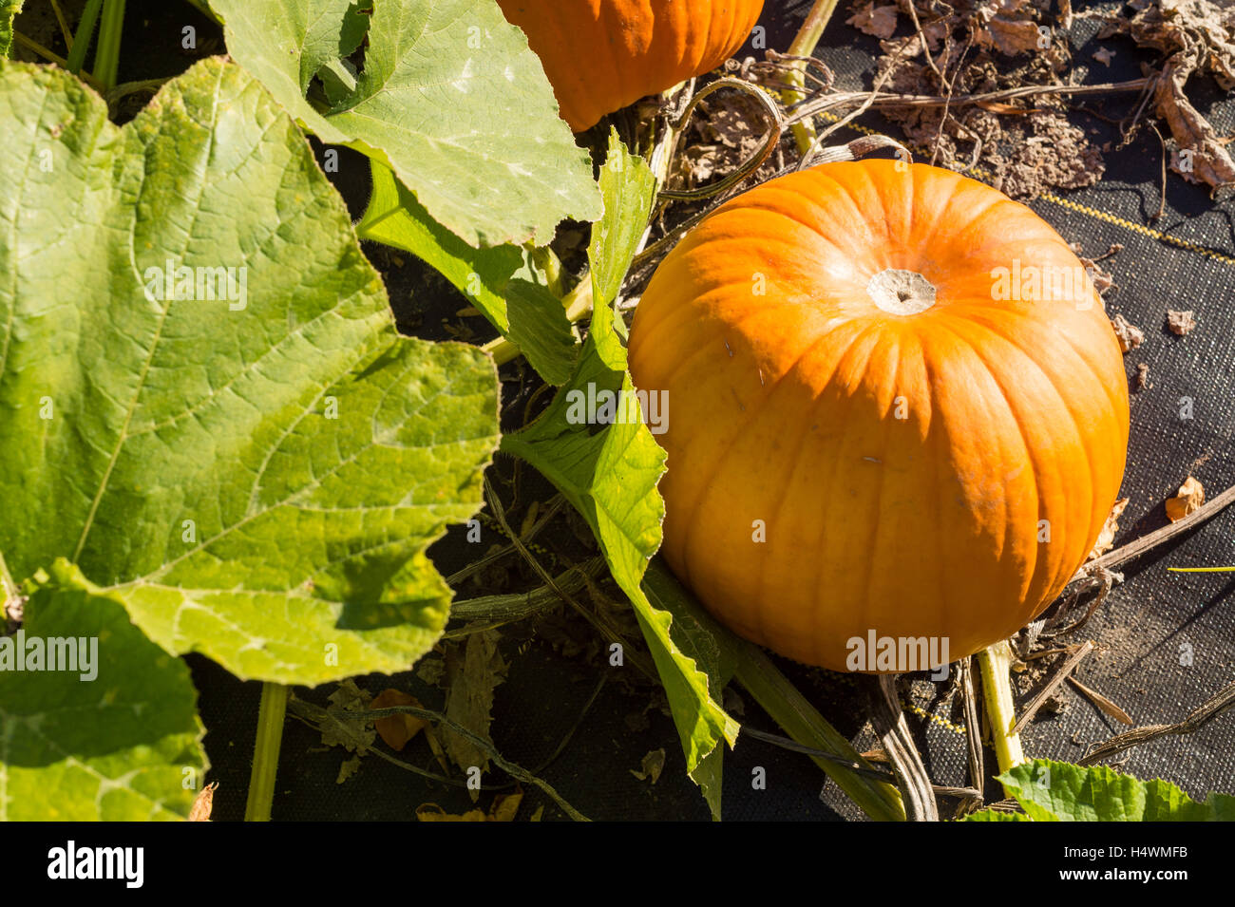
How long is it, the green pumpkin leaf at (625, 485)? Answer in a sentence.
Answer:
My estimate is 11.6 in.
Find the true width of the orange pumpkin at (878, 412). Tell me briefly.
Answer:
Around 9.9 in across.
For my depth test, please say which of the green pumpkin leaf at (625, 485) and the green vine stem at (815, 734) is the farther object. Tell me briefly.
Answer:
Looks like the green vine stem.
